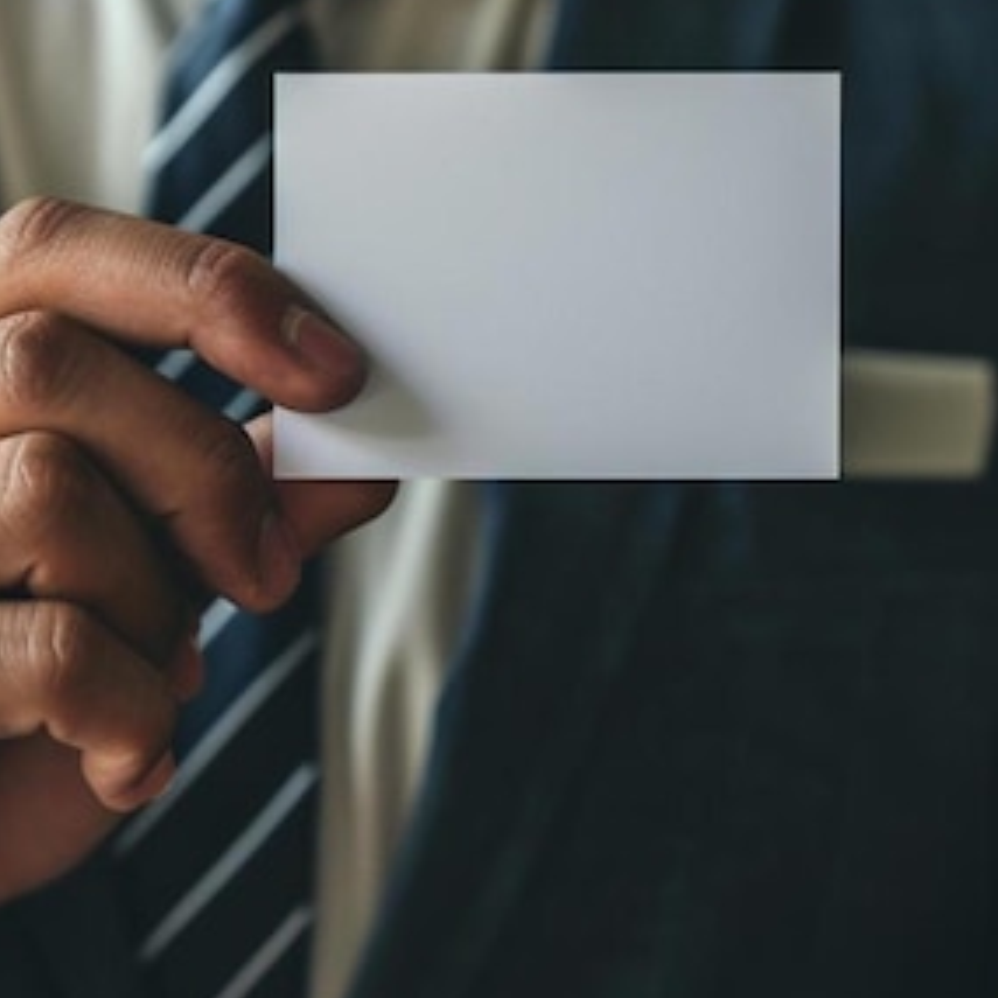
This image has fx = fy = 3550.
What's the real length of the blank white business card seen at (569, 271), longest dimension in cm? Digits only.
8.9
